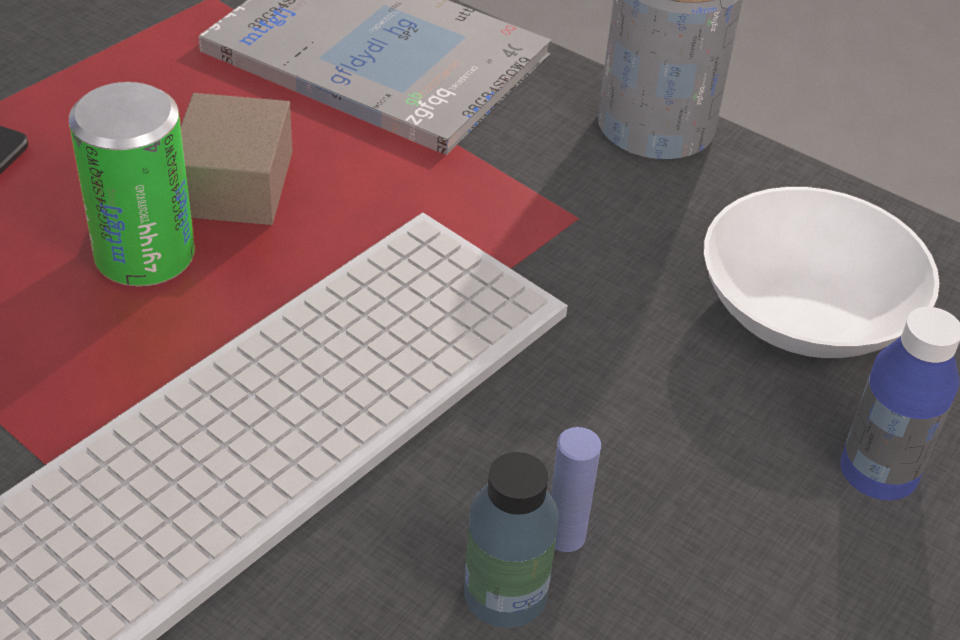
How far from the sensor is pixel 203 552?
0.794m

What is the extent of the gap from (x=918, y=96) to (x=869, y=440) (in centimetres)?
186.4

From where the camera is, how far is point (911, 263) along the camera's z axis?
965 millimetres

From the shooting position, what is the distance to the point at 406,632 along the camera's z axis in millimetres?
782

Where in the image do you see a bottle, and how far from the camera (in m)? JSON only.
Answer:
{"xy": [511, 543], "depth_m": 0.736}

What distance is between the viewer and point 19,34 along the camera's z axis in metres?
1.154

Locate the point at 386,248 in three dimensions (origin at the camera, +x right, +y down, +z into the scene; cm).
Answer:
(-6.2, -4.8, 97.2)

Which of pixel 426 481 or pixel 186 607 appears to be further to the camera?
pixel 426 481

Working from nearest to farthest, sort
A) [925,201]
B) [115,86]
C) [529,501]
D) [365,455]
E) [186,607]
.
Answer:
1. [529,501]
2. [186,607]
3. [365,455]
4. [115,86]
5. [925,201]

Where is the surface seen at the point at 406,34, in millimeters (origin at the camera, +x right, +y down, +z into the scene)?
(-58, -227, 1155)

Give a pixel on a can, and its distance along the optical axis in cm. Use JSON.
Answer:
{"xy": [133, 182], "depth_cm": 89.2}

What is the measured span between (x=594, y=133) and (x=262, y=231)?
26.8cm

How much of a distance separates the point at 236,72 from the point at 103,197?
261 millimetres

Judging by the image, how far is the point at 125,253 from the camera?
932mm

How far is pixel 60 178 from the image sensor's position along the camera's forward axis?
103.1cm

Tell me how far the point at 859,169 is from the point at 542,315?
1.599m

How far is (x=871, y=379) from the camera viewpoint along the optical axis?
2.709 feet

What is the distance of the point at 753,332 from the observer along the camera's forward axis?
0.923m

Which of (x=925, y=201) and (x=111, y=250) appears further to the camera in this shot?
(x=925, y=201)
